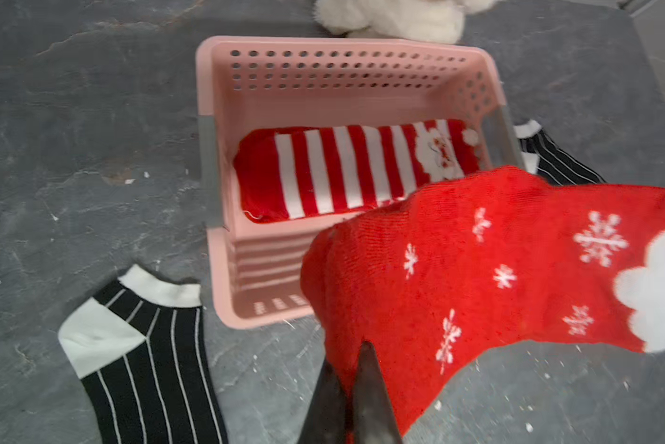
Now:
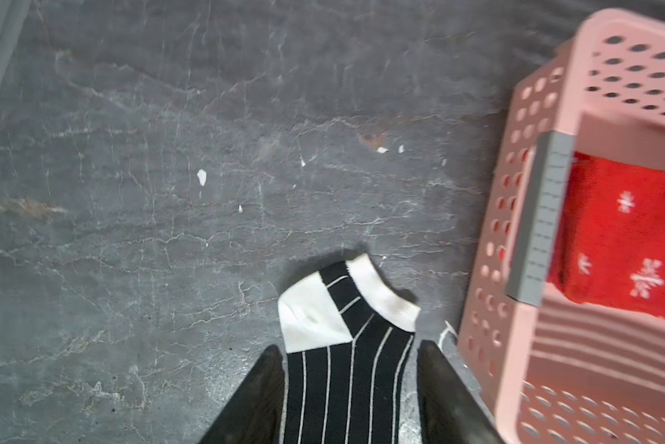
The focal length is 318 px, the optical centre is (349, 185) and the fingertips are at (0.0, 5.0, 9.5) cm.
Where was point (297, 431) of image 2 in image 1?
out of view
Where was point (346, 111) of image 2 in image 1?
[86, 163]
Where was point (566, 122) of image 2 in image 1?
[205, 109]
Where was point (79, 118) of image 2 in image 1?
out of view
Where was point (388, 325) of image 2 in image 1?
[172, 310]
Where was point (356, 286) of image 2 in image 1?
[134, 293]
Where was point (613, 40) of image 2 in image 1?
[235, 54]
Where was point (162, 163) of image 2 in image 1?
out of view
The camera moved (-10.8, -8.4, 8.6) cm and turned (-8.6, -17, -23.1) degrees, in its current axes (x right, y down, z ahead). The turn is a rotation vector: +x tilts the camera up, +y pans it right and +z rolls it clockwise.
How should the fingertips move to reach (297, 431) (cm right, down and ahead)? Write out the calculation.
Match in image 1: out of view, so can't triangulate
Estimated depth ≈ 21.7 cm
Right of the camera ≈ -3.6 cm
Down from the camera ≈ 15.8 cm
Offset = (right, down, depth) - fingertips = (-3.6, 15.8, 21.7) - (0.0, 5.0, 9.5) = (-3.6, 10.8, 12.2) cm
If I closed now, would that point be between the fingertips? no
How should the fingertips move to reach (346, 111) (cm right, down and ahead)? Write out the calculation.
Match in image 1: (86, 163)
Lens distortion: small
Corrected for the turn = (86, 163) rotated by (8.6, 17, 23.1) degrees = (241, 50)
Parallax in x = 241 - 346 = -105 px
Pixels from centre = 241 - 349 = -108 px
Depth = (focal length × move right - pixels from centre × move ahead) / parallax = (318 × (-10.8) - (-108) × 8.6) / (-105) = (-3434.4 - (-928.8)) / (-105) = -2505.6 / (-105) = 23.9 cm
Right of the camera ≈ -0.3 cm
Down from the camera ≈ -5.1 cm
Offset = (right, down, depth) - fingertips = (-0.3, -5.1, 23.9) - (0.0, 5.0, 9.5) = (-0.3, -10.1, 14.4) cm
If I closed now, would that point be between the fingertips? no
